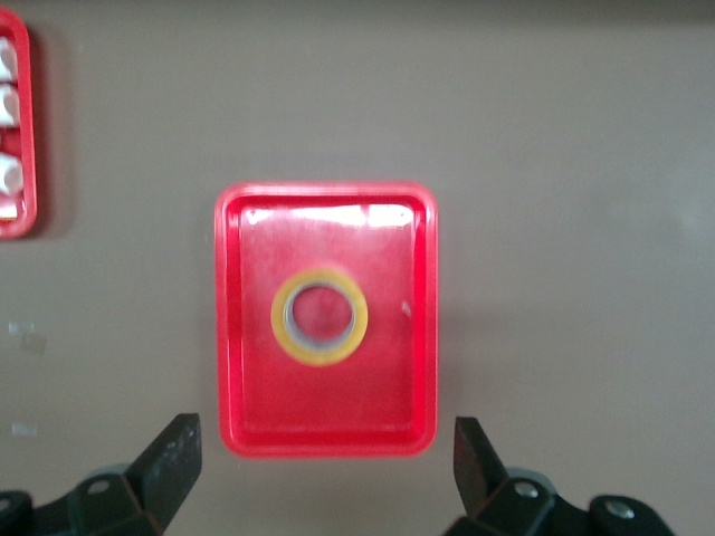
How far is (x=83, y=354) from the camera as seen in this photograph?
54.7 cm

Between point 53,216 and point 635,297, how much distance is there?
74.8 centimetres

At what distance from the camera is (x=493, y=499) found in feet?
0.345

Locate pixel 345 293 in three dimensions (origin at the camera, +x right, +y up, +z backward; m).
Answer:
(-0.017, -0.027, -0.496)

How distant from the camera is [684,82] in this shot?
541 millimetres

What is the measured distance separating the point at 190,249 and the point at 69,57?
0.278 meters

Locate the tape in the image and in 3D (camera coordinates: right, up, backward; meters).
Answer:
[282,325], at (-0.090, -0.064, -0.499)

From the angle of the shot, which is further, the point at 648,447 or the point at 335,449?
the point at 648,447

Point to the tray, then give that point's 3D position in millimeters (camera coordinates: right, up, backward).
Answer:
(323, 413), at (-47, -185, -554)

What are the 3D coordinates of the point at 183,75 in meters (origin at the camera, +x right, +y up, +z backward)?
(-0.219, 0.241, -0.532)

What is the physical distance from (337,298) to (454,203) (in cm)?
18.9

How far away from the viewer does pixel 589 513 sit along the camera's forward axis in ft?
0.328

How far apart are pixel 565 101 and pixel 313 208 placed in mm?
345

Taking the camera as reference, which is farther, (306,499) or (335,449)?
(306,499)

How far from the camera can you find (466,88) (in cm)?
53.7

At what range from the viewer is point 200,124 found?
535 mm

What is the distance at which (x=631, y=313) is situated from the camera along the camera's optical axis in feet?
1.817

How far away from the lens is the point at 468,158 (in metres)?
0.541

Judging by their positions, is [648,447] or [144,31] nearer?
[144,31]
